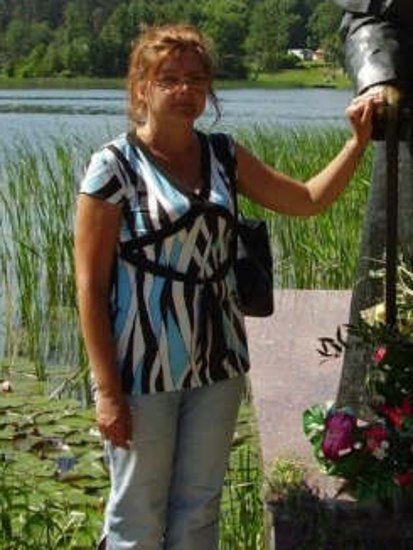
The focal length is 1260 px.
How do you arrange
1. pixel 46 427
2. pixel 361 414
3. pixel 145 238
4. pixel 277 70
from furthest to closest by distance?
pixel 277 70
pixel 46 427
pixel 361 414
pixel 145 238

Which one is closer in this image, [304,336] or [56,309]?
[304,336]

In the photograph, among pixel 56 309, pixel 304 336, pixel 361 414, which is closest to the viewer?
pixel 361 414

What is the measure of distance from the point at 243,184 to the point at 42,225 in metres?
5.45

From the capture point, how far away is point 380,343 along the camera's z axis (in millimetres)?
3191

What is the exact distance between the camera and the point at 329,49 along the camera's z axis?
27.8ft

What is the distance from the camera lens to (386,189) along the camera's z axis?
11.1 feet

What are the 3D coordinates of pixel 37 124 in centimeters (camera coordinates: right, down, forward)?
(-254, -228, 1916)

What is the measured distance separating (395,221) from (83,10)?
4541 centimetres

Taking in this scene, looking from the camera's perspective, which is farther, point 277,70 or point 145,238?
point 277,70

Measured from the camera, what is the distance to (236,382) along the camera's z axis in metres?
3.27

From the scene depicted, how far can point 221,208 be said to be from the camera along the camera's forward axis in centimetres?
316

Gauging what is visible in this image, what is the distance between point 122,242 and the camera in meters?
3.09

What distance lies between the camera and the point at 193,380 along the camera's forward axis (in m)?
3.16

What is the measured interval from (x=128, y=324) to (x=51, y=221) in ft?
19.1

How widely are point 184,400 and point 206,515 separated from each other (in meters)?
0.31

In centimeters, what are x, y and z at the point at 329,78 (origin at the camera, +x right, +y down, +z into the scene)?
(68, -109, 692)

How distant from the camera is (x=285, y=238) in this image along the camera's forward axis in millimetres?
8706

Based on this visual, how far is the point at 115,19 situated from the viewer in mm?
37082

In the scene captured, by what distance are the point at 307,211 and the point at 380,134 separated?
0.33 metres

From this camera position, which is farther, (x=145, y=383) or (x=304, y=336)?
(x=304, y=336)

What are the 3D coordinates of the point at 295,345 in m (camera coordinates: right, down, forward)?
(0.36, 0.28, 5.04)

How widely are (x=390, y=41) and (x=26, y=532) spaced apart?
2060mm
